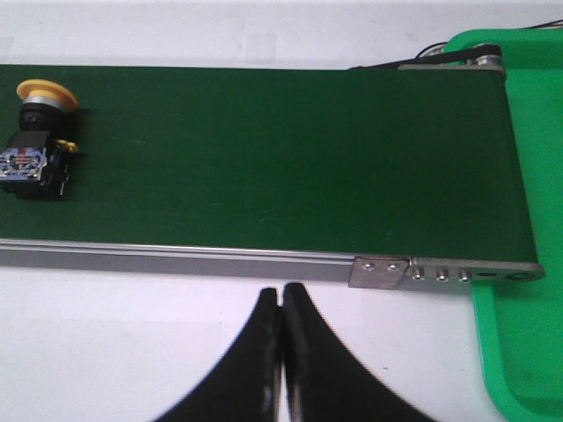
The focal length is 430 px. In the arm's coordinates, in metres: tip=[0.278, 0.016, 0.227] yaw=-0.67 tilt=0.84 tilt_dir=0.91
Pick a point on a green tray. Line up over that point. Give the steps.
Green tray: at (519, 316)
Where the gripper would land: (294, 377)
Error right in the image: about 0.162 m
Error up in the image: about 0.043 m
Image right, in the arm's axes = (cos(yaw), sin(yaw)) = (cos(-0.67), sin(-0.67)) = (0.784, -0.621)
Image up, in the arm's axes = (-sin(yaw), cos(yaw)) = (0.621, 0.784)
Move = error right * image right + error up * image up = 0.162 * (0.784, -0.621) + 0.043 * (0.621, 0.784) = (0.154, -0.067) m
New position = tip + move = (0.278, 0.016) + (0.154, -0.067) = (0.432, -0.051) m
Distance to move = sqrt(0.154^2 + (-0.067)^2) = 0.168 m
Lined up to begin with (within 0.02 m)? 0.168 >= 0.02, so no
